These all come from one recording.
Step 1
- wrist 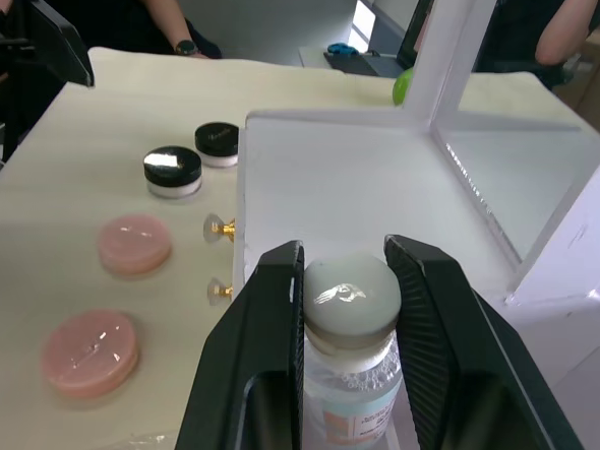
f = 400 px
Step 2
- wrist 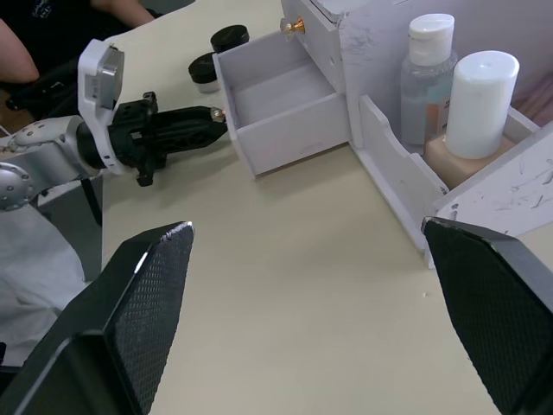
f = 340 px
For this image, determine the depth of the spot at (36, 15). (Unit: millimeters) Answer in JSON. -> {"value_mm": 983}
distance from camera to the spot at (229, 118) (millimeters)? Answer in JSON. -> {"value_mm": 270}
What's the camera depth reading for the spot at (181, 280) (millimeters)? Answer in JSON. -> {"value_mm": 91}
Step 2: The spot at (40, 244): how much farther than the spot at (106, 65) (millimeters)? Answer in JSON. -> {"value_mm": 606}
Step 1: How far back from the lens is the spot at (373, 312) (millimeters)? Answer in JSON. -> {"value_mm": 80}
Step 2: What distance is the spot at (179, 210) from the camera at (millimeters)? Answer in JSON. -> {"value_mm": 296}
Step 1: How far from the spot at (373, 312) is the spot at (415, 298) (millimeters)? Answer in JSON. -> {"value_mm": 9}
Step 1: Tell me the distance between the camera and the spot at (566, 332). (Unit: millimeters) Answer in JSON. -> {"value_mm": 162}
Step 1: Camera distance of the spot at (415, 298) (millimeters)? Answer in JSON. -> {"value_mm": 76}
